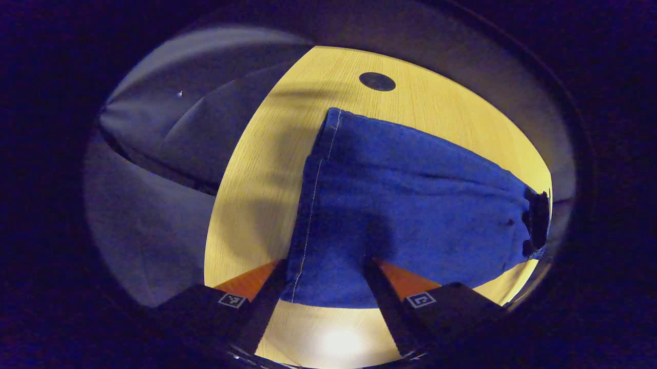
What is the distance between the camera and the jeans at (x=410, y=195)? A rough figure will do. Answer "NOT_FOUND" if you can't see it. 6 inches
